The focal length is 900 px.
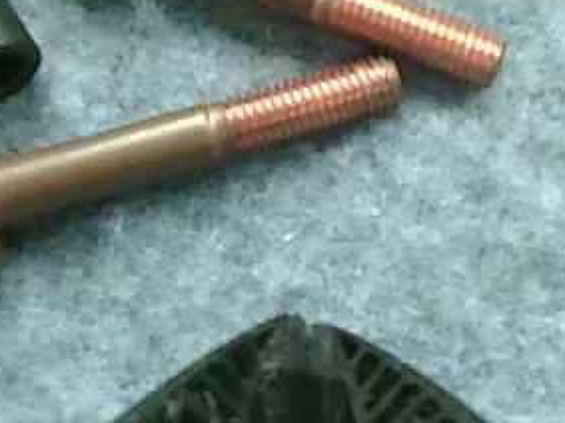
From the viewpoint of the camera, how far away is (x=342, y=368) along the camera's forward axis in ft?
0.370

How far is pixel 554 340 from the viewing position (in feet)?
0.445

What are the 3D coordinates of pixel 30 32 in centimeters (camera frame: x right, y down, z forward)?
(-4.1, -2.9, 15.2)

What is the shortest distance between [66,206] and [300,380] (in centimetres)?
5.0

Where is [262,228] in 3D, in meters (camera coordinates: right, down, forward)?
(-0.003, 0.003, 0.143)

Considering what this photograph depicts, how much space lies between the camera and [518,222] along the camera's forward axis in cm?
13.8

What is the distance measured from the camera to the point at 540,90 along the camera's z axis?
0.140 m

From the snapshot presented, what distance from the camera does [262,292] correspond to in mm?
142

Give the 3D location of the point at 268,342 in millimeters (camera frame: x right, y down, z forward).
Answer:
(-2, 17, 120)

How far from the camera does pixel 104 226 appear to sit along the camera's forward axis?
14.6 centimetres

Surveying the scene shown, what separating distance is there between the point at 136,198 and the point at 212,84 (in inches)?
0.86

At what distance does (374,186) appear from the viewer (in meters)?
0.142

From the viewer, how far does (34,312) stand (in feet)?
0.480

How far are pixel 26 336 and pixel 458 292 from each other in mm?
67

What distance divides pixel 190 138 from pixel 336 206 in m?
0.025

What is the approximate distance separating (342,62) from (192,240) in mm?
37

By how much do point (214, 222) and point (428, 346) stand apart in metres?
0.039

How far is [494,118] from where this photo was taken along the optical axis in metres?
0.140
